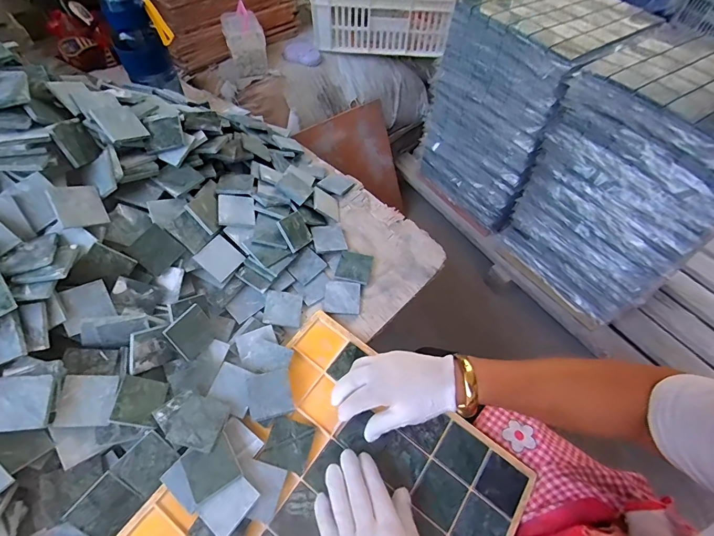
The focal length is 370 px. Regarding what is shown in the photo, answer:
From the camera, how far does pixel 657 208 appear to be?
0.70 m

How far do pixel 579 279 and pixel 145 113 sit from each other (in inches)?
39.30

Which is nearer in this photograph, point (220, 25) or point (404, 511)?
point (404, 511)

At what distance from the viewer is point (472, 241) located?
1160 millimetres

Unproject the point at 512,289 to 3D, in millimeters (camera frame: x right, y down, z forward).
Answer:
(452, 62, 1082)

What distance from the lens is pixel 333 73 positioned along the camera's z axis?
39.89 inches

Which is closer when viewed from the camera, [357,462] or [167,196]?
[357,462]

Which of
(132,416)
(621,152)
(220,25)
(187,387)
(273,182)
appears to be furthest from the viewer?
(220,25)

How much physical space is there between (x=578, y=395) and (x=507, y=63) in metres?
0.75

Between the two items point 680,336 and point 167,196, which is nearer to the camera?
point 167,196

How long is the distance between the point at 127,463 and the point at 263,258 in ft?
0.90

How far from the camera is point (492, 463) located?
1.411 ft

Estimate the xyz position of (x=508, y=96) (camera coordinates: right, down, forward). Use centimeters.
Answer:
(35.8, -40.4, 87.7)

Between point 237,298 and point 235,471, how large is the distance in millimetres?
212

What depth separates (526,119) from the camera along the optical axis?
880mm

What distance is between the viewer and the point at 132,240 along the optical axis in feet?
1.50

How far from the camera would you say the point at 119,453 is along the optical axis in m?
0.41

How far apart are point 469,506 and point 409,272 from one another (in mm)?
295

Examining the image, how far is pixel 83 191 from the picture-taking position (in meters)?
0.44

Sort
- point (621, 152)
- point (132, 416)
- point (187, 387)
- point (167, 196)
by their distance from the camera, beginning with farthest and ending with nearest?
point (621, 152), point (167, 196), point (187, 387), point (132, 416)

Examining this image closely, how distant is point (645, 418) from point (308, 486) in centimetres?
33.9

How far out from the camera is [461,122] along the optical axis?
1.00m

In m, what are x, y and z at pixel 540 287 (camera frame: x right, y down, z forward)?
(0.518, 0.056, 1.051)
